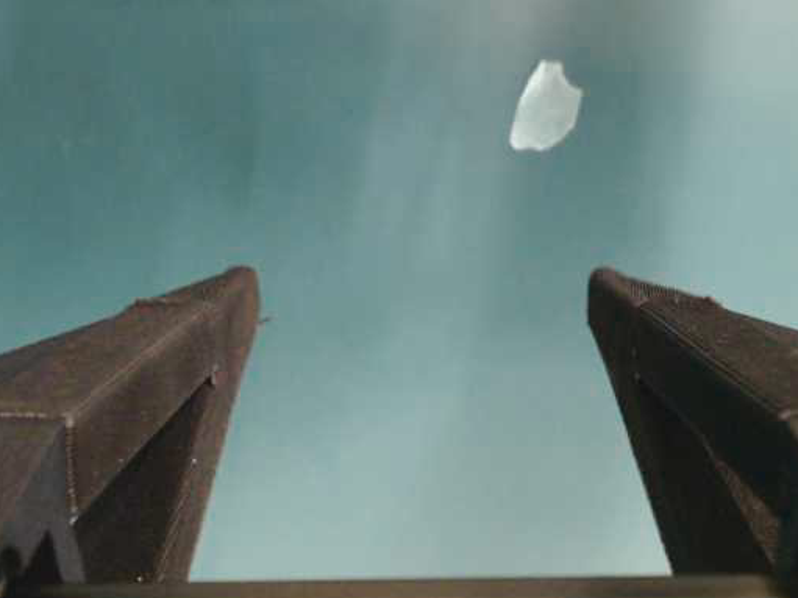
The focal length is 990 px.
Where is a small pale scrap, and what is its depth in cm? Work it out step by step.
Position in the image: (547, 113)
Edge pixels: (537, 150), (559, 63)
Apparent size = sqrt((559 - 537)**2 + (150 - 63)**2) = 90 px
Actual size ~ 1.7 cm
Depth = focal length * actual size / apparent size = 990 * 1.7 / 90 = 18.7 cm
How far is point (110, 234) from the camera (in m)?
0.183
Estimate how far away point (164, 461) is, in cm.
13.3
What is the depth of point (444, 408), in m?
0.189
